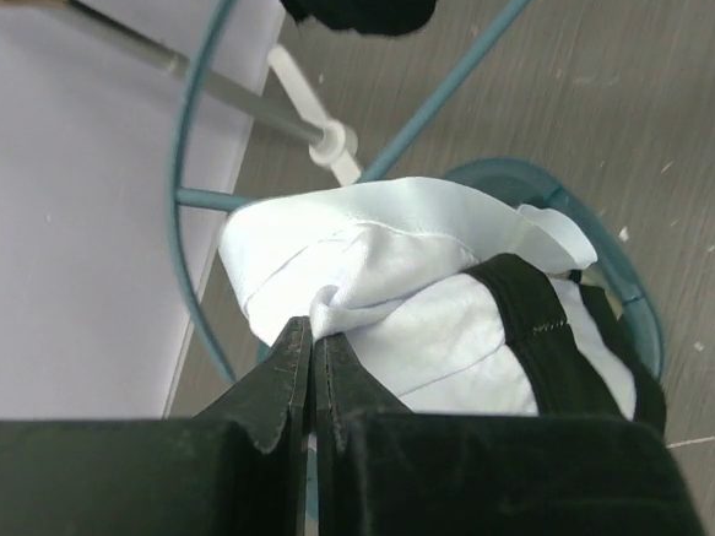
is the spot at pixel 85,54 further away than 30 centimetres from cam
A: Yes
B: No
A

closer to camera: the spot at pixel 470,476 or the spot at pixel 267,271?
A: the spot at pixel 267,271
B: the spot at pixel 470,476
B

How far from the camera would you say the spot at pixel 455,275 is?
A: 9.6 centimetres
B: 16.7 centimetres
B

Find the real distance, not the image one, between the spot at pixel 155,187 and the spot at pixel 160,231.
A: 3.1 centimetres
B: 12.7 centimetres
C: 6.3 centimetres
C

